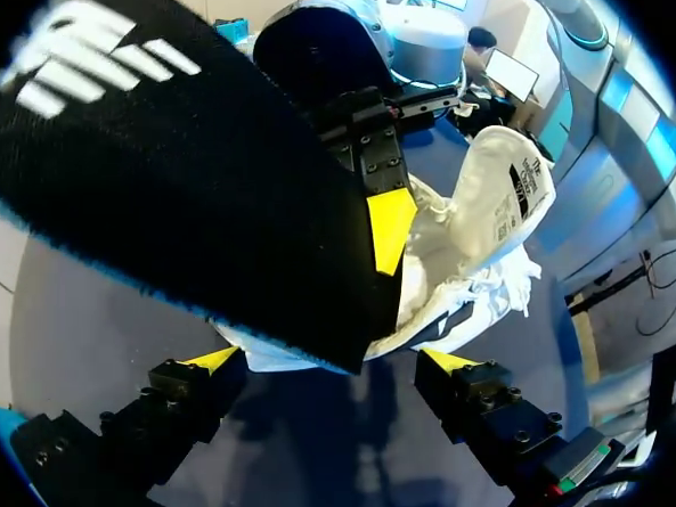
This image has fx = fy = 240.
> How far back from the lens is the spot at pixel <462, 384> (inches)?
2.6 inches
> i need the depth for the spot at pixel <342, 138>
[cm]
13.3 centimetres
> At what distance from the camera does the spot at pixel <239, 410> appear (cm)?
14.9 centimetres
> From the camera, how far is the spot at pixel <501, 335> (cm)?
20.4 centimetres
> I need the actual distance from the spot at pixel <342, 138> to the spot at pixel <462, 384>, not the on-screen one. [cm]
13.8 centimetres
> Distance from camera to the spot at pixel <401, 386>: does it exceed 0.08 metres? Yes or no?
Yes
